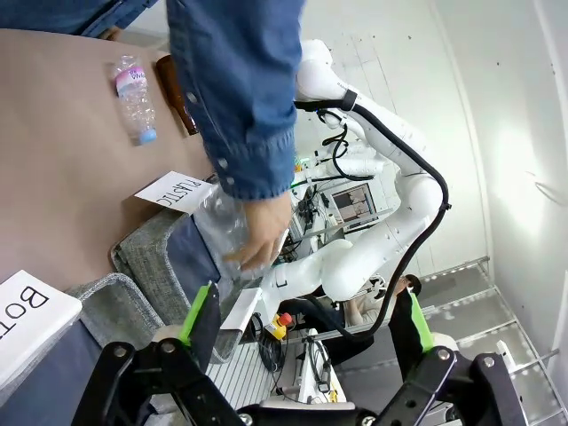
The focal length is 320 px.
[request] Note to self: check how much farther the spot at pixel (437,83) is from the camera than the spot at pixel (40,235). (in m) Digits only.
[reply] 2.268
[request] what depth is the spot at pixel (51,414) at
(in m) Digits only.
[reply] 0.230
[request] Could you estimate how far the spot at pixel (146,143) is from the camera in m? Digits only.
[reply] 0.555
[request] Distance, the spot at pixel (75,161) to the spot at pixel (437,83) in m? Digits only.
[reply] 3.008
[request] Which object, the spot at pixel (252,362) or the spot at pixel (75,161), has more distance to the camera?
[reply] spot at pixel (252,362)
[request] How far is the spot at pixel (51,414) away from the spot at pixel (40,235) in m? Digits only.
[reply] 0.205
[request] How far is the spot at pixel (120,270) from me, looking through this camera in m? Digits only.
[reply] 0.410
